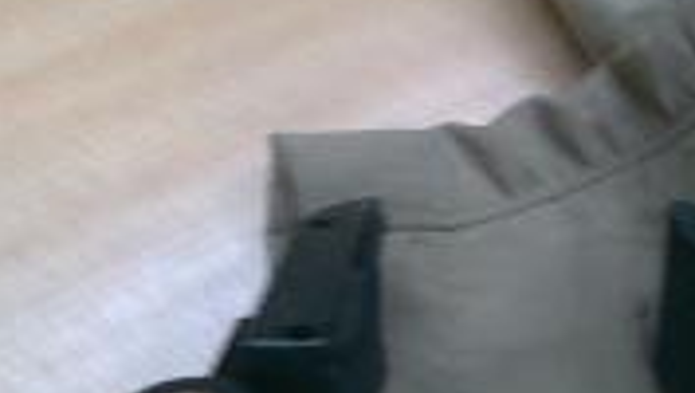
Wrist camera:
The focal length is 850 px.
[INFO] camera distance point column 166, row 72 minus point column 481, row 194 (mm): 33
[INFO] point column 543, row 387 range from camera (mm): 90
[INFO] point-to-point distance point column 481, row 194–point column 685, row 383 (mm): 31
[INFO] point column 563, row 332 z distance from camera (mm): 93
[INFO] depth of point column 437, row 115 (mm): 117
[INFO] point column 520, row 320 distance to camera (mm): 94
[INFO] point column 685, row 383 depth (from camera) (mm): 84
